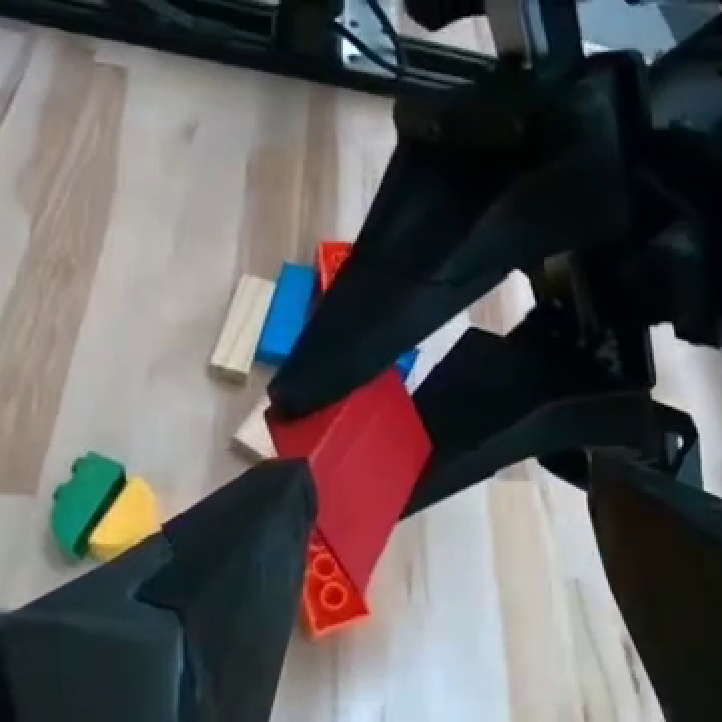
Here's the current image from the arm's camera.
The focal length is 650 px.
Depth estimate for the orange block at (335, 608), please. In metres, please.
0.339 m.
Depth estimate for the blue block at (295, 281), please. In metres, please.
0.453 m.
Depth estimate for the red block at (364, 444), please. In metres, please.
0.131 m.
Give the horizontal offset in the image from the fingertips to the orange block at (335, 608). In metres, please.
Left by 0.043 m.
